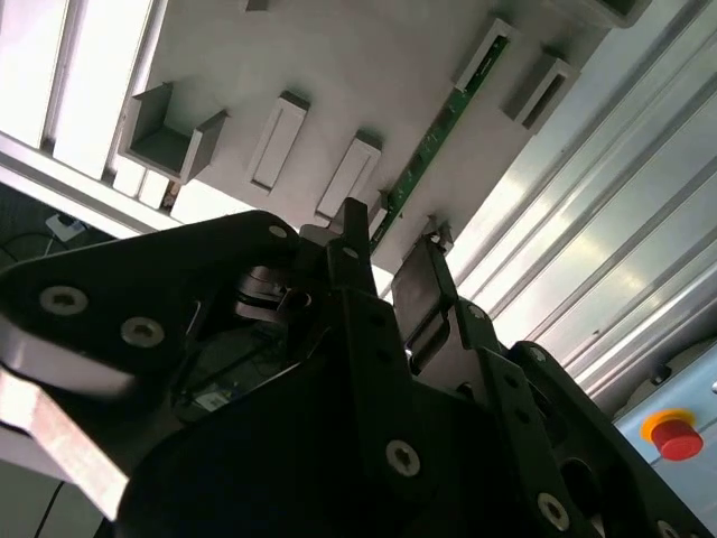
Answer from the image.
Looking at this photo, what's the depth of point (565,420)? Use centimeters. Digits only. 10.2
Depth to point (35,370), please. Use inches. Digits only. 2.4
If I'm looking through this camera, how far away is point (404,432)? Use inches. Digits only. 2.7
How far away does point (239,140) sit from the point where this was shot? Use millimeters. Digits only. 263
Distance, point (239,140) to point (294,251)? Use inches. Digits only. 7.0
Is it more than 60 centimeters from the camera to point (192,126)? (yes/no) No.
